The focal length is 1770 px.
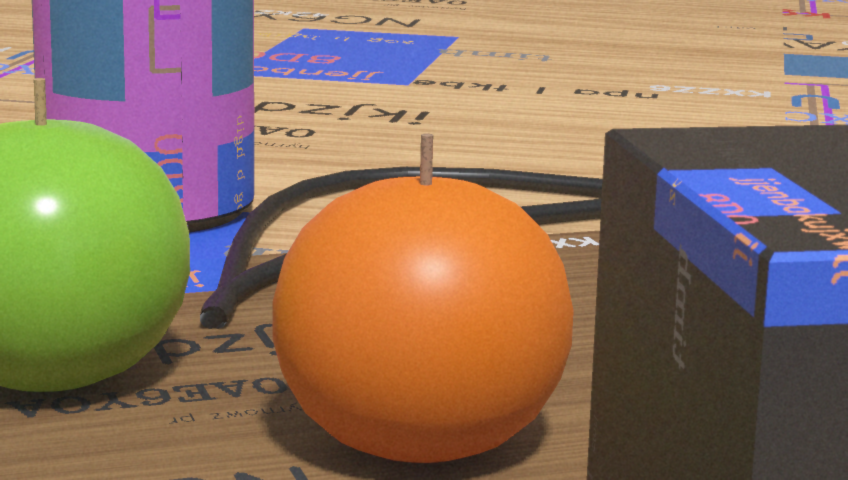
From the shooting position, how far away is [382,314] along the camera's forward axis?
1.107 ft

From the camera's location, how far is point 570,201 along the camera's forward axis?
55.1cm

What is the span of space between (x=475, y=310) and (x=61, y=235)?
0.303 ft

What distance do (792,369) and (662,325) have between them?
33mm

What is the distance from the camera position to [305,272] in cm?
34.9

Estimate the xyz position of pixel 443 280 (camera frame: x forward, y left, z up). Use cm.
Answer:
(33.8, -0.4, -0.8)

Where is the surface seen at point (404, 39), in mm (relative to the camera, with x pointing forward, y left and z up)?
(868, 10, 98)

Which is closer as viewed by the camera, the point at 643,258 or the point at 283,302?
the point at 643,258

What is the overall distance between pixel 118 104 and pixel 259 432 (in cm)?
16.1

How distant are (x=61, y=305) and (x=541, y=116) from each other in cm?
35.8

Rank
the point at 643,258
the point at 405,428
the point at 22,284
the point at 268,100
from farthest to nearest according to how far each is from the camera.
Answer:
the point at 268,100 → the point at 22,284 → the point at 405,428 → the point at 643,258

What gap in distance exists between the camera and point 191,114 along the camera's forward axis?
0.516 m

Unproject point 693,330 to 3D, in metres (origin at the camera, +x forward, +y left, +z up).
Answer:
(0.207, -0.032, -0.011)

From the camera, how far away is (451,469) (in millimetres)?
364

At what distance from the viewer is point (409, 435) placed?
0.346m

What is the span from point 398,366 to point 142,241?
7.4 centimetres

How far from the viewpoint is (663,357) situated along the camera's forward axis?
219 millimetres

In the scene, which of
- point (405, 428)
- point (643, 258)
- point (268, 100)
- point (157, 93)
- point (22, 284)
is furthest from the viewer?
point (268, 100)

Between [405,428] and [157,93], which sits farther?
[157,93]

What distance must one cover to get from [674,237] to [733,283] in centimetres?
2.0

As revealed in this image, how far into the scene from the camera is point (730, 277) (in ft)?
0.639

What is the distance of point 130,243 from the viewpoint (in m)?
0.378
